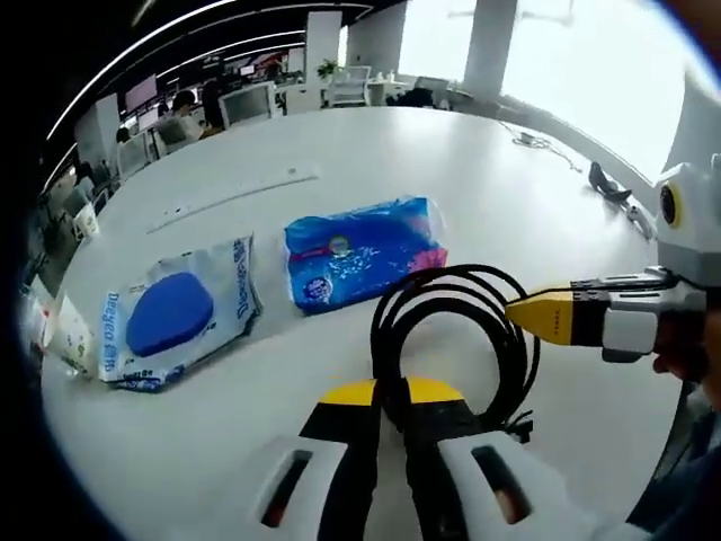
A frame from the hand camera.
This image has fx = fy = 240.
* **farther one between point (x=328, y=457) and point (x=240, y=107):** Point (x=240, y=107)
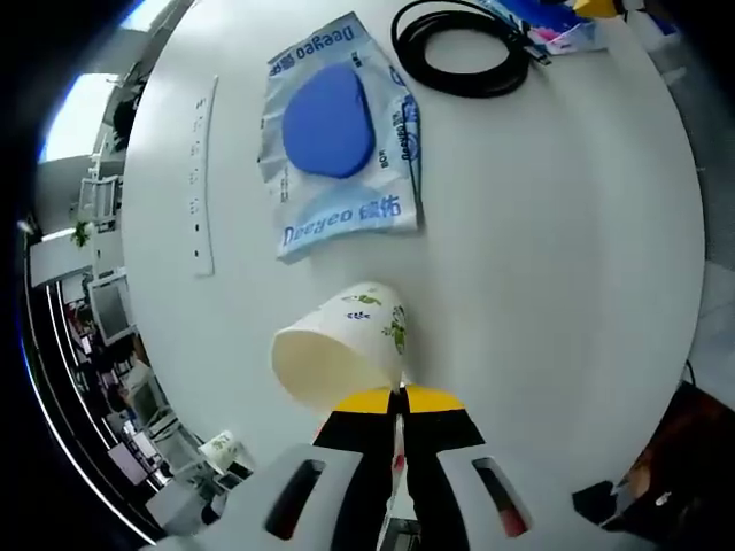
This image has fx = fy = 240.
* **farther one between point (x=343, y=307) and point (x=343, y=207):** Point (x=343, y=207)
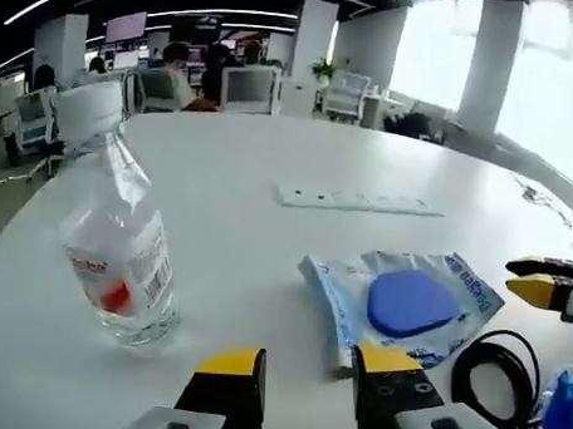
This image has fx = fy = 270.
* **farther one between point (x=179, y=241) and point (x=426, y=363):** Point (x=179, y=241)
